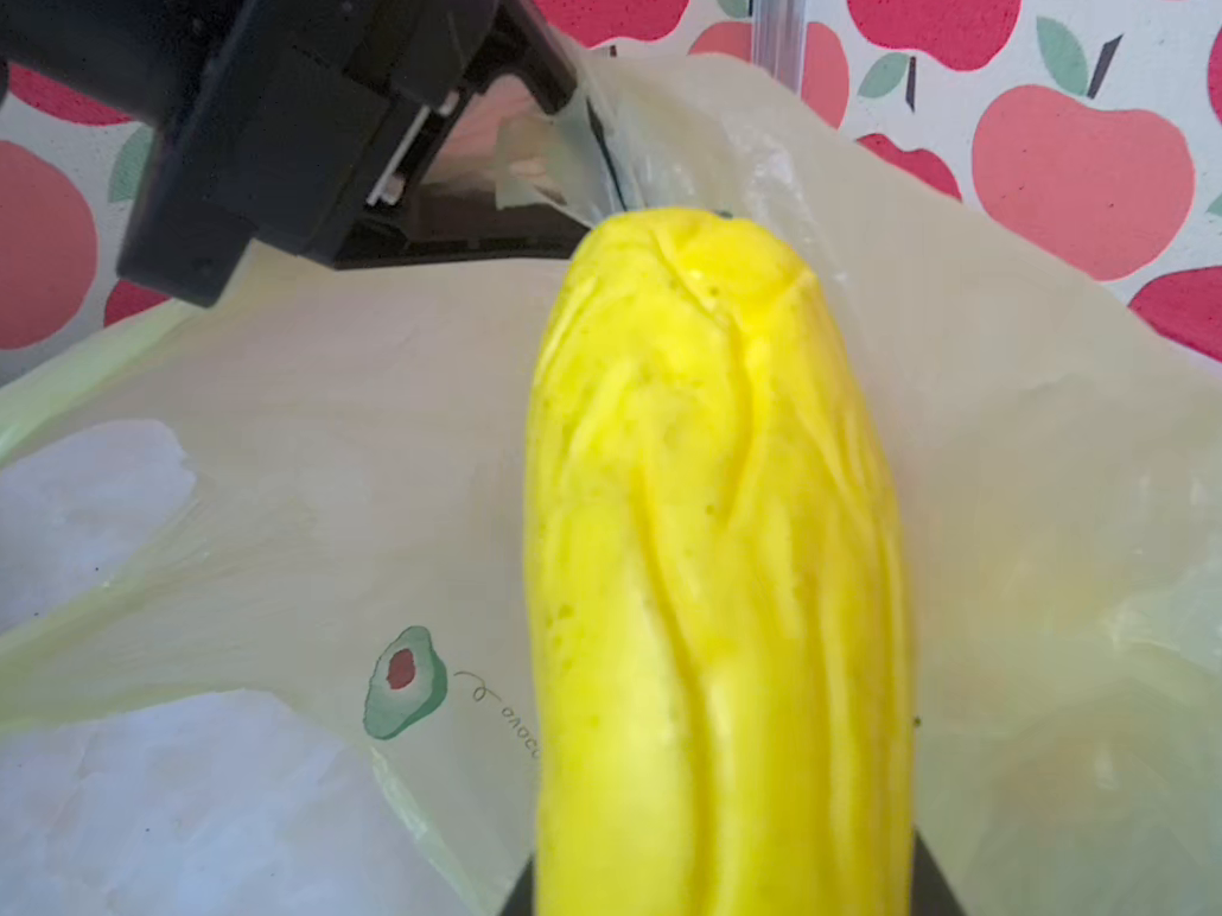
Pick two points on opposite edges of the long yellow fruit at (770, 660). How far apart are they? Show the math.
Real span ~ 3.5 cm
Edges: (533, 664), (912, 658)
Apparent span = sqrt((912 - 533)**2 + (664 - 658)**2) = 379 px
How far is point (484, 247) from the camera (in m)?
0.18
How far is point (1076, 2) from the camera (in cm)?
60.7
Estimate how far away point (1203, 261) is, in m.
0.59
